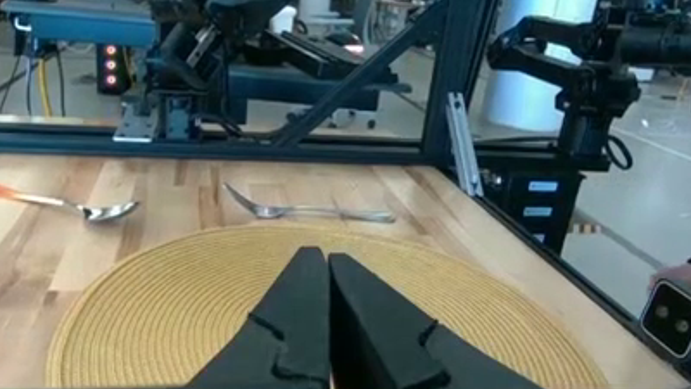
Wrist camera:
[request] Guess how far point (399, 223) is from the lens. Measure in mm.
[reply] I'd estimate 470 millimetres.
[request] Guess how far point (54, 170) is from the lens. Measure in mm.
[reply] I'd estimate 466 millimetres.
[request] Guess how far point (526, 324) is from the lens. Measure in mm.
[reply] I'd estimate 352 millimetres.
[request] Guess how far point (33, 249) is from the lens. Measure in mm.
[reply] I'd estimate 349 millimetres.
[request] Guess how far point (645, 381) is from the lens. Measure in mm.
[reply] I'd estimate 345 millimetres.
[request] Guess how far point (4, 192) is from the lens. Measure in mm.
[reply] I'd estimate 408 millimetres.
